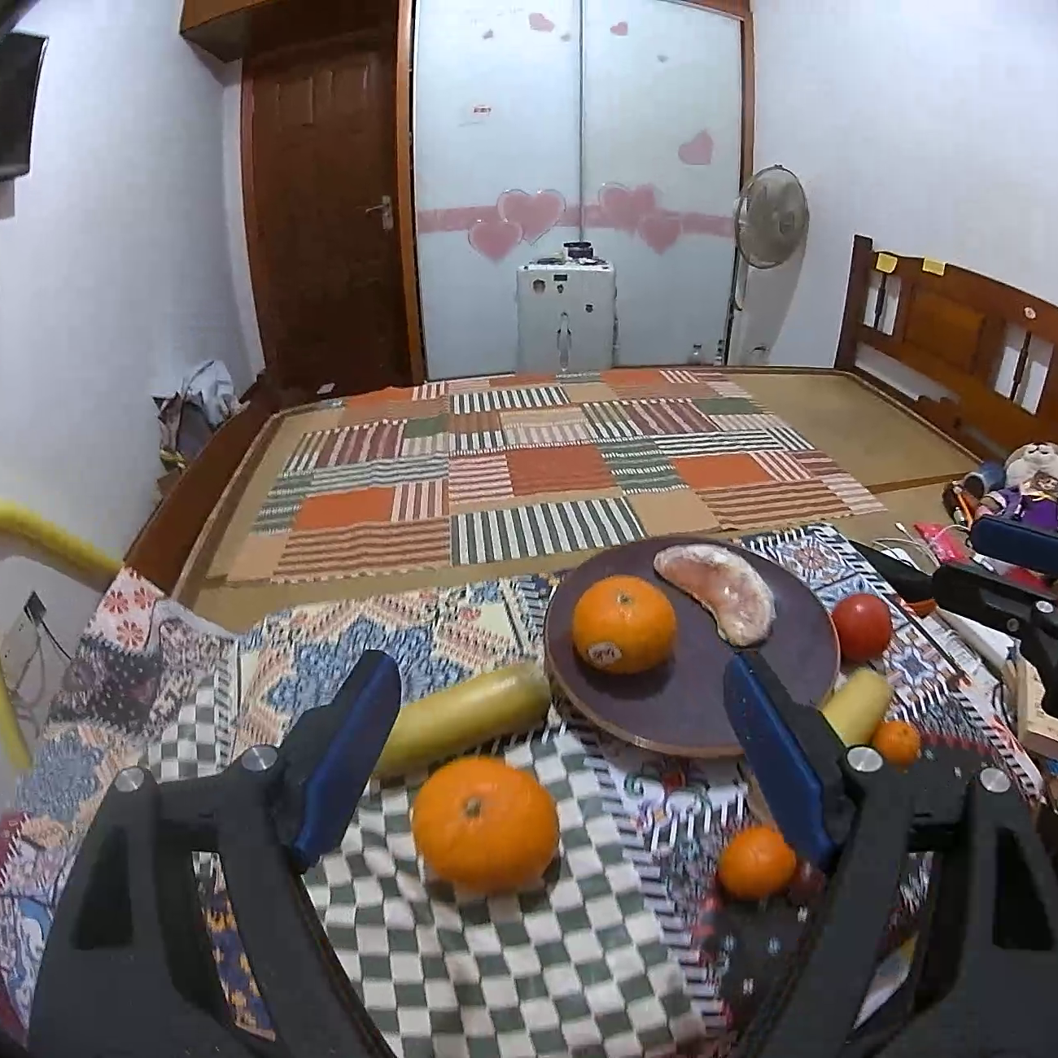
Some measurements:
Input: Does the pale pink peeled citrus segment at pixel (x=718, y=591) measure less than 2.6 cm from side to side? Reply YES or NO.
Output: NO.
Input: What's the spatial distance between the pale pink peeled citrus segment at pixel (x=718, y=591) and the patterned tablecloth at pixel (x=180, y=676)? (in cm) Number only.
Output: 52.5
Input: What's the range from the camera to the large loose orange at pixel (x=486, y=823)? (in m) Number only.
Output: 0.178
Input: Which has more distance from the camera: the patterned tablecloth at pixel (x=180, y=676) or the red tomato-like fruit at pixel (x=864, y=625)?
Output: patterned tablecloth
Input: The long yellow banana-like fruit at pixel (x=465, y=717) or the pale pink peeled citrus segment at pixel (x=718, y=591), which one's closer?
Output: long yellow banana-like fruit
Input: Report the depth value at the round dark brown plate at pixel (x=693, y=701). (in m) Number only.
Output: 0.278
